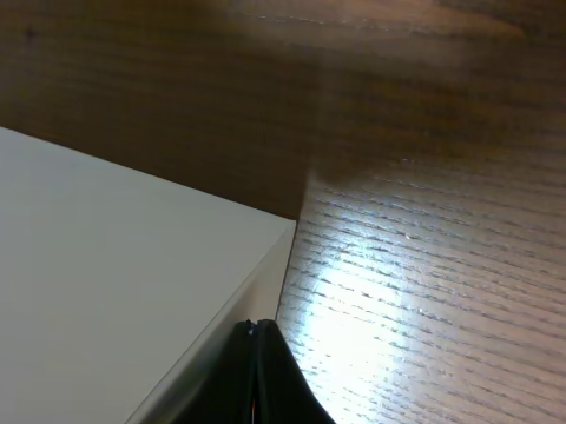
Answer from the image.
### What's the depth of pixel (502,206) in this frame? A rough figure will do. Write numbers in words.
one hundred nine millimetres

### Does pixel (364,240) appear closer to the camera than pixel (11,310) in this picture? Return a boolean.
false

### Estimate depth: pixel (531,323). A rough figure will do. Write numbers in words.
one hundred seventeen millimetres

### What depth does the camera see pixel (158,403) at? A rough figure will do. Write numbers in words.
sixty-four millimetres

### How far from the camera would you say pixel (156,100) is? A rough figure will do. Write numbers in words.
one hundred thirty-two millimetres

### How far does pixel (441,276) lie from the point of view of this shot? A rough figure will do. Write numbers in words.
one hundred twenty-one millimetres

### Please compute the straight-line distance between pixel (156,100) and pixel (502,206). A rough figure will do. Write numbers in words.
one hundred fourteen millimetres

